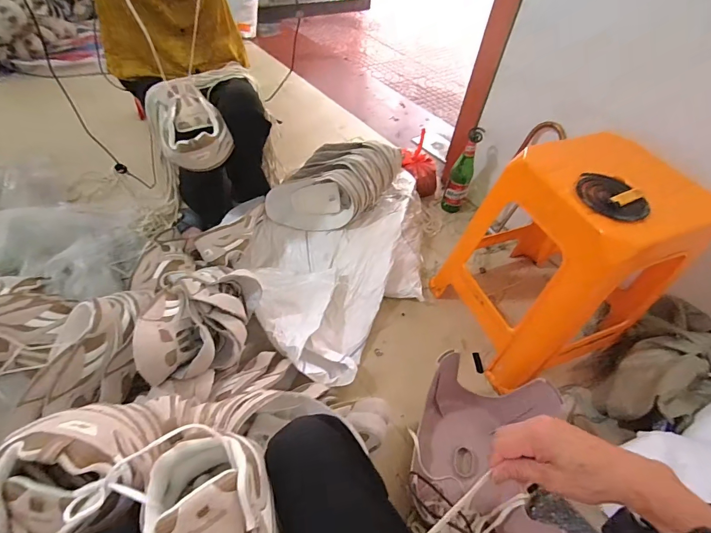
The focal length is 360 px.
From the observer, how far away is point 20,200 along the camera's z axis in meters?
1.079

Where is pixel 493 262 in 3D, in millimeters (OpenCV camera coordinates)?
(451, -14, 1187)

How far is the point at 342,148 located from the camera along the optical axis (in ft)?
3.701

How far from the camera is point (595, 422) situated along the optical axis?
893 millimetres

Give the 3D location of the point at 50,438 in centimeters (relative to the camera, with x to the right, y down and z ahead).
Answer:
(-31.3, 17.7, 37.1)

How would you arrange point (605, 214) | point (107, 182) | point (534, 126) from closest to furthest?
point (605, 214)
point (534, 126)
point (107, 182)

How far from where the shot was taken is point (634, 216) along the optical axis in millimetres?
614

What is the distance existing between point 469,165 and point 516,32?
0.376 m

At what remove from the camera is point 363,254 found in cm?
104.9

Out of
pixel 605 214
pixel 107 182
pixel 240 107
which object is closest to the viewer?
pixel 605 214

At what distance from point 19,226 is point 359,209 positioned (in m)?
0.873

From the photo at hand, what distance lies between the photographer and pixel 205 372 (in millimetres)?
697

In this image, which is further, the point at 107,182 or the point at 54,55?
the point at 54,55

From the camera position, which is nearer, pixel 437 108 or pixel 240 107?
pixel 240 107

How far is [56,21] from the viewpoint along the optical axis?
1949 millimetres

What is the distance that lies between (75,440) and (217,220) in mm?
902

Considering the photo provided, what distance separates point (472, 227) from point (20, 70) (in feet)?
8.399

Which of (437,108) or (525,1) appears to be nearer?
(525,1)

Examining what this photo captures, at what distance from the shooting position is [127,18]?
3.108 feet

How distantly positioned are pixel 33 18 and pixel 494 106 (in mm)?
2357

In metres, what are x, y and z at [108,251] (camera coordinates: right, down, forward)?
(-0.711, -0.043, 1.040)

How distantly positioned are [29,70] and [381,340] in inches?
98.22

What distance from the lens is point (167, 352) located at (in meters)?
0.662
